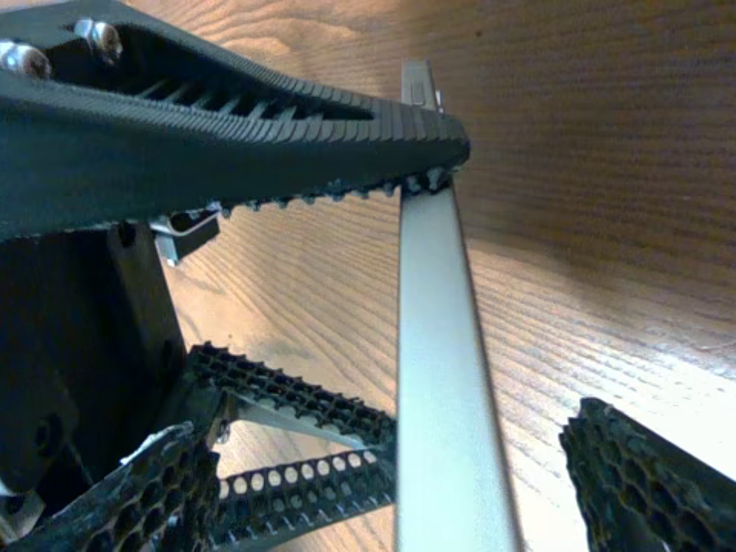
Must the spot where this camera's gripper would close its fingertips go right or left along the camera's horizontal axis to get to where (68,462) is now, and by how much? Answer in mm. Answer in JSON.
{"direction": "left", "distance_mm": 65}

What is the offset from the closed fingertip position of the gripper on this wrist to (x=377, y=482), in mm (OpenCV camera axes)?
(2, 16, 28)

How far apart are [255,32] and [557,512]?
365mm

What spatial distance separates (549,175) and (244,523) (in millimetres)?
139

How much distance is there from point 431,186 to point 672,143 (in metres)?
0.104

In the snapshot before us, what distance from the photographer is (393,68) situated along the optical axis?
0.238 meters

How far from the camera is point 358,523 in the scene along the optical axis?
0.264 metres

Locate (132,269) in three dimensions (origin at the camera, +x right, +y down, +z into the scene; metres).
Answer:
(-0.057, -0.002, 0.120)

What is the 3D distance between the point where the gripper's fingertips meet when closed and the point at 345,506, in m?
0.030

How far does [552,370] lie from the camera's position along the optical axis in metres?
0.168

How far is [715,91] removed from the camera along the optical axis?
5.04 inches

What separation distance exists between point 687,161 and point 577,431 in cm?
9.0

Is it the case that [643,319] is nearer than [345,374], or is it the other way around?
[643,319]

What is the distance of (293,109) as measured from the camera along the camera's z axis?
7.9cm

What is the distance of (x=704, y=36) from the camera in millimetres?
130

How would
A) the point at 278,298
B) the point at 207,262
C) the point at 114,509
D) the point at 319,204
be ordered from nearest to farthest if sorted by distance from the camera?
the point at 114,509 < the point at 319,204 < the point at 278,298 < the point at 207,262

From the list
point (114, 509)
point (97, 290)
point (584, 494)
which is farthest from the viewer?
point (97, 290)

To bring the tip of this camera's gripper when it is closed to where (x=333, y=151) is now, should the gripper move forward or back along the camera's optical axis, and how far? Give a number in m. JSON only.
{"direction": "back", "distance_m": 0.031}

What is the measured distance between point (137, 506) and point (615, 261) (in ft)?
0.460

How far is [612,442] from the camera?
77mm

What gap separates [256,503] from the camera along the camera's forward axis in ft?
0.371

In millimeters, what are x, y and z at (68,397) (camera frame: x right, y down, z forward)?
(-57, 23, 95)

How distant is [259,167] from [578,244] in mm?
129

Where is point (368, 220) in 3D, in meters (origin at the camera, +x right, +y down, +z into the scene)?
(0.001, -0.029, 0.255)

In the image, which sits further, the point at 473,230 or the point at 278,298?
the point at 278,298

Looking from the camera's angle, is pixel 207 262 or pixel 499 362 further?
pixel 207 262

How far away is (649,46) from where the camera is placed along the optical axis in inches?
5.57
